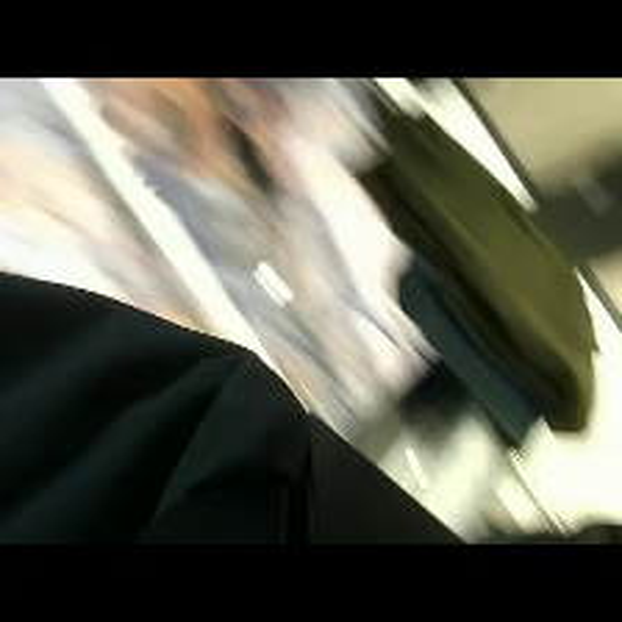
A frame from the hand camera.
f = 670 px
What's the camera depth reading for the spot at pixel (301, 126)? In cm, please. approximately 71.9 centimeters
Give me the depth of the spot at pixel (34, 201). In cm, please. approximately 55.9 centimeters
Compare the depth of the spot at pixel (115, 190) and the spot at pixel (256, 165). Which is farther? the spot at pixel (256, 165)
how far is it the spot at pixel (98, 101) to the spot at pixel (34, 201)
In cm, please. approximately 14.1 centimeters
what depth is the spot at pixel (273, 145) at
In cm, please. approximately 71.1 centimeters
